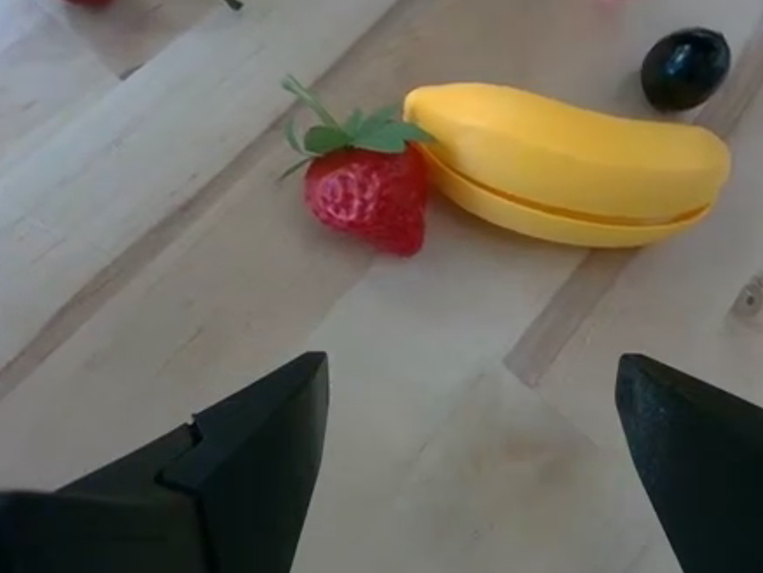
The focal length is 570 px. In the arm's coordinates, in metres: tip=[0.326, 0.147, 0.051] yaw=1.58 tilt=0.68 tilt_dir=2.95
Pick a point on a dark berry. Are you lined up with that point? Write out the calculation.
Dark berry: at (685, 67)
Spot straight below the gripper: (436, 400)
Offset right in the picture ≈ 0.071 m
Offset up in the picture ≈ 0.096 m
Picture right, in the arm's axes = (cos(yaw), sin(yaw)) = (cos(1.58), sin(1.58)) = (-0.009, 1.000)
Picture up, in the arm's axes = (-sin(yaw), cos(yaw)) = (-1.000, -0.009)
Move = offset right · picture right + offset up · picture up = 0.071 · (-0.009, 1.000) + 0.096 · (-1.000, -0.009) = (-0.097, 0.070) m
New position = tip + move = (0.326, 0.147) + (-0.097, 0.070) = (0.229, 0.217) m
Length of the move = √((-0.097)² + 0.070²) = 0.120 m
Lined up (within 0.02 m)? 0.120 ≥ 0.02, so no
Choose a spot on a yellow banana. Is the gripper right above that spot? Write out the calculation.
Yellow banana: at (568, 166)
Spot straight below the gripper: (436, 400)
Offset right in the picture ≈ 0.026 m
Offset up in the picture ≈ 0.054 m
Picture right, in the arm's axes = (cos(yaw), sin(yaw)) = (cos(1.58), sin(1.58)) = (-0.009, 1.000)
Picture up, in the arm's axes = (-sin(yaw), cos(yaw)) = (-1.000, -0.009)
Move = offset right · picture right + offset up · picture up = 0.026 · (-0.009, 1.000) + 0.054 · (-1.000, -0.009) = (-0.054, 0.026) m
New position = tip + move = (0.326, 0.147) + (-0.054, 0.026) = (0.272, 0.173) m
Length of the move = √((-0.054)² + 0.026²) = 0.060 m
Lined up (within 0.02 m)? 0.060 ≥ 0.02, so no
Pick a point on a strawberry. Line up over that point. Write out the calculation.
Strawberry: at (369, 187)
Spot straight below the gripper: (436, 400)
Offset right in the picture ≈ -0.022 m
Offset up in the picture ≈ 0.046 m
Picture right, in the arm's axes = (cos(yaw), sin(yaw)) = (cos(1.58), sin(1.58)) = (-0.009, 1.000)
Picture up, in the arm's axes = (-sin(yaw), cos(yaw)) = (-1.000, -0.009)
Move = offset right · picture right + offset up · picture up = -0.022 · (-0.009, 1.000) + 0.046 · (-1.000, -0.009) = (-0.046, -0.022) m
New position = tip + move = (0.326, 0.147) + (-0.046, -0.022) = (0.280, 0.125) m
Length of the move = √((-0.046)² + (-0.022)²) = 0.051 m
Lined up to begin with (within 0.02 m)? 0.051 ≥ 0.02, so no
